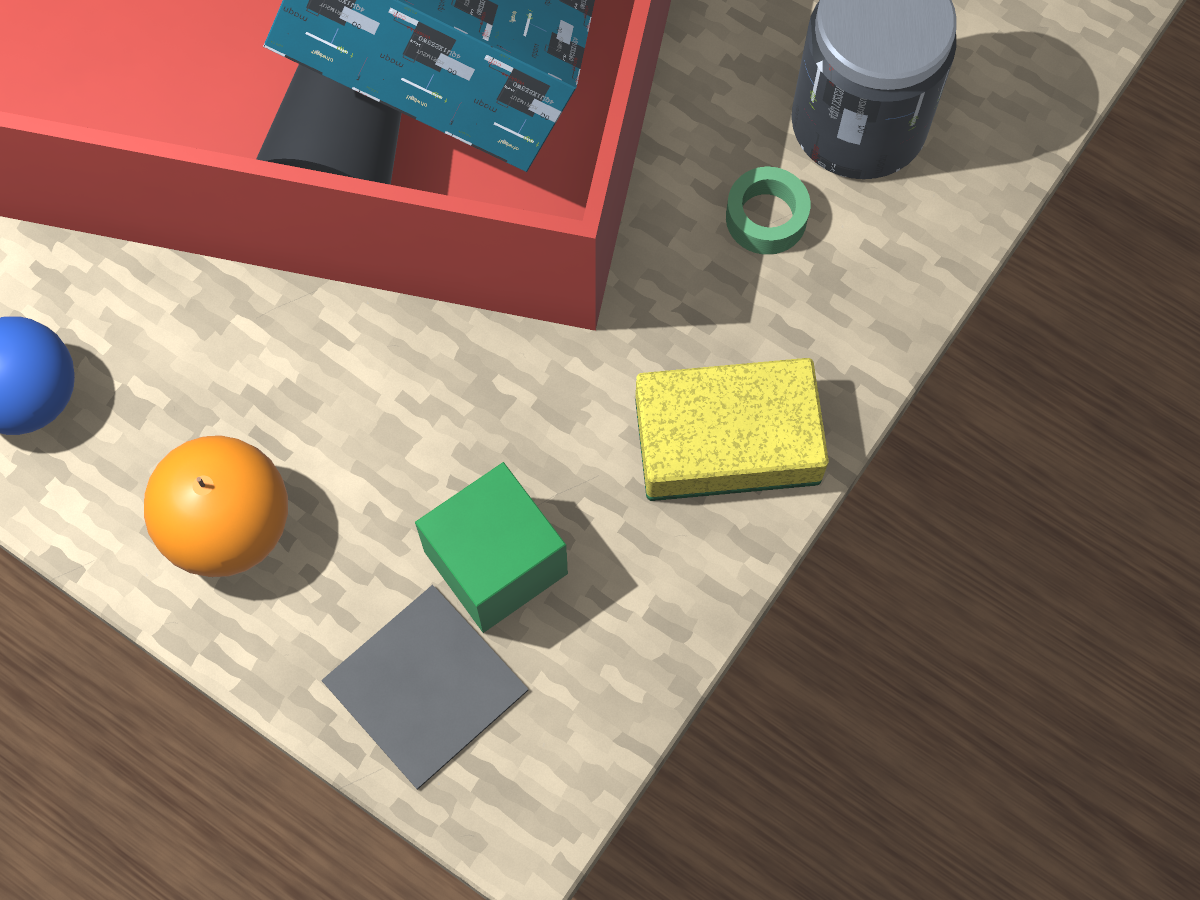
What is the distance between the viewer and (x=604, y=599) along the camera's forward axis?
99.4 centimetres

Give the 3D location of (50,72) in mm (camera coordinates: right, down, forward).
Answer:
(-340, -234, 1105)

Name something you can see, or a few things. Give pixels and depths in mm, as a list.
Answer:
- jar (872, 82): 983 mm

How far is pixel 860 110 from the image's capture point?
1.01m

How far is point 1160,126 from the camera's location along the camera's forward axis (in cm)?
203.7

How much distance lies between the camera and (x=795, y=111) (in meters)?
1.07

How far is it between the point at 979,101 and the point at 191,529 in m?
0.54

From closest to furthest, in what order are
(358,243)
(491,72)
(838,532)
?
(491,72) → (358,243) → (838,532)

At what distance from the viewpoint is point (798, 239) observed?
3.498 ft

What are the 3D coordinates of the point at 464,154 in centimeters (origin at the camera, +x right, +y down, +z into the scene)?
(-8.2, -18.0, 108.6)

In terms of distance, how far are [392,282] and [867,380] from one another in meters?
0.28

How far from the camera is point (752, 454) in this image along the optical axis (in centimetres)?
98.5

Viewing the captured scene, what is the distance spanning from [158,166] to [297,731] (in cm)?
31.5

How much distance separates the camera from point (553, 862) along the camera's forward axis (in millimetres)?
945

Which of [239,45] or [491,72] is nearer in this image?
[491,72]

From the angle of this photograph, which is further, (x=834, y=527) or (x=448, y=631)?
(x=834, y=527)

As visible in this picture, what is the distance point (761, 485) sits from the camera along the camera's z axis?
1.01 m

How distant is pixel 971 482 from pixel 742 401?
951mm
